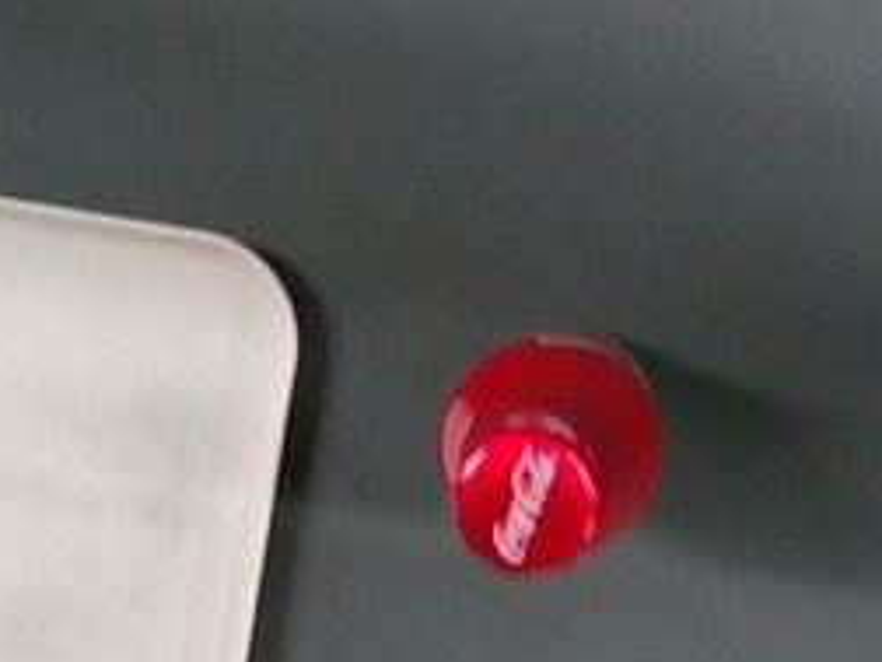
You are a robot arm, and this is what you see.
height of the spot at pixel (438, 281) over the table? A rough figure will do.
0 millimeters
